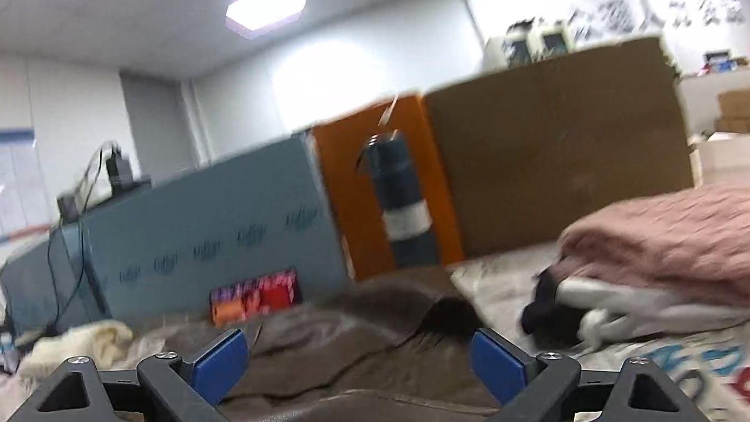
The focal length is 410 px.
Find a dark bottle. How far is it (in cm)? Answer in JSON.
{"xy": [403, 202], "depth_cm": 56.1}
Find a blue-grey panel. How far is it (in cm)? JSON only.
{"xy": [197, 235], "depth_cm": 64.4}
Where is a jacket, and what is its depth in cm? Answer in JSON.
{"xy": [316, 338], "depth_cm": 44.5}
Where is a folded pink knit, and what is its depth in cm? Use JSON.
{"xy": [684, 246], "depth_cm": 22.6}
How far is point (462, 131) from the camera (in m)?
0.59
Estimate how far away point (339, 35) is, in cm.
389.9
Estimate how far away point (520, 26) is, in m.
3.27
